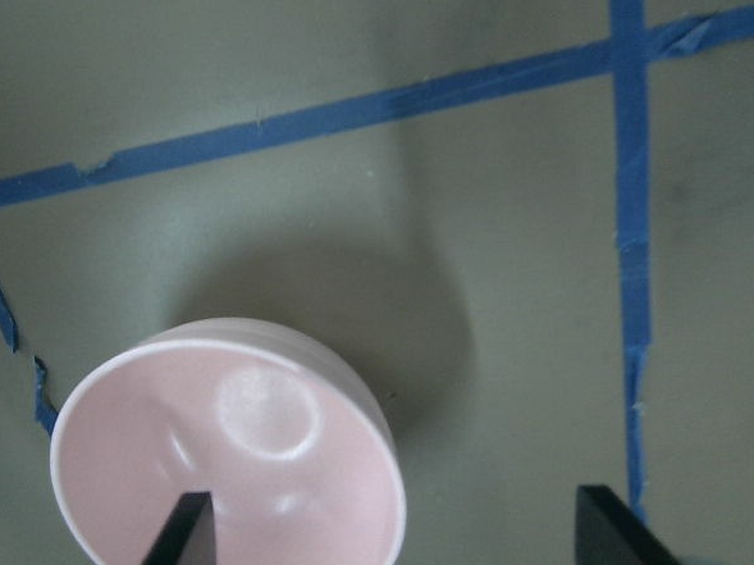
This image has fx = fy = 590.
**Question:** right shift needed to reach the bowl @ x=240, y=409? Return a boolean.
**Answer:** False

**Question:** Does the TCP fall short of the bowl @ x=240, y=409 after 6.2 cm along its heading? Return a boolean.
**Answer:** True

